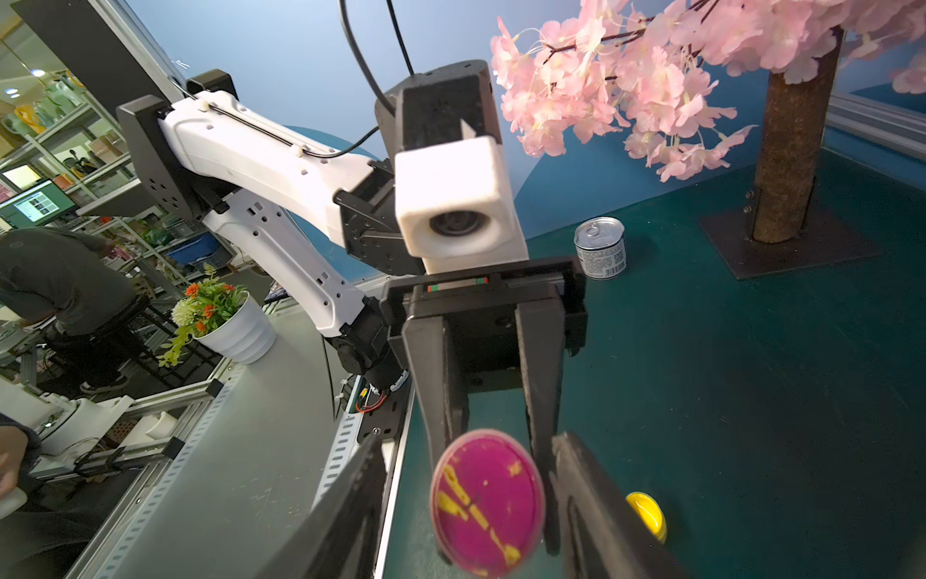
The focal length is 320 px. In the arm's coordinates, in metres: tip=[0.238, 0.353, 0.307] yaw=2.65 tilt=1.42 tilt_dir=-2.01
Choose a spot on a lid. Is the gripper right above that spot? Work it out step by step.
Lid: at (486, 487)
Where the gripper would land: (466, 456)
Error right in the image ≈ 0.005 m
Error up in the image ≈ -0.007 m
Image right, in the arm's axes = (cos(yaw), sin(yaw)) = (cos(2.65), sin(2.65)) = (-0.882, 0.472)
Image up, in the arm's axes = (-sin(yaw), cos(yaw)) = (-0.472, -0.882)
Move = error right × image right + error up × image up = 0.005 × (-0.882, 0.472) + (-0.007) × (-0.472, -0.882) = (-0.001, 0.009) m
Goal = tip + move = (0.238, 0.353) + (-0.001, 0.009) = (0.237, 0.362) m
Length of the move = √((-0.001)² + 0.009²) = 0.009 m
Lined up (within 0.02 m)? 0.009 < 0.02, so yes
